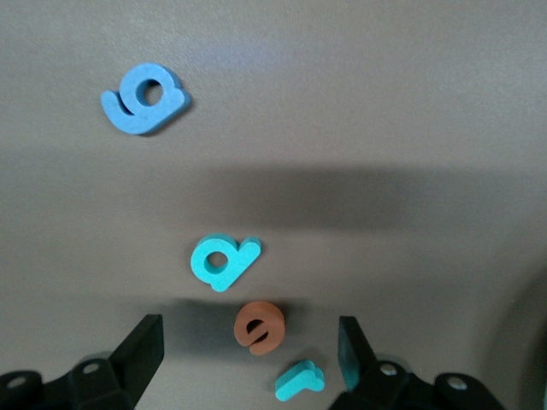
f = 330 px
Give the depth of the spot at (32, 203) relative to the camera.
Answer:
15.7 centimeters.
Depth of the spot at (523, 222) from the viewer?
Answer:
16.1 centimeters.
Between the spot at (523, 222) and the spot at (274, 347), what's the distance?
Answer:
13.9 centimeters.
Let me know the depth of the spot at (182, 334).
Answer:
17.5 centimeters.
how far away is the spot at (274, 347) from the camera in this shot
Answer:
16.9 centimeters.
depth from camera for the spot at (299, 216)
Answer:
16.0 centimeters.
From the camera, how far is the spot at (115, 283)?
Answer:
16.7 centimeters.
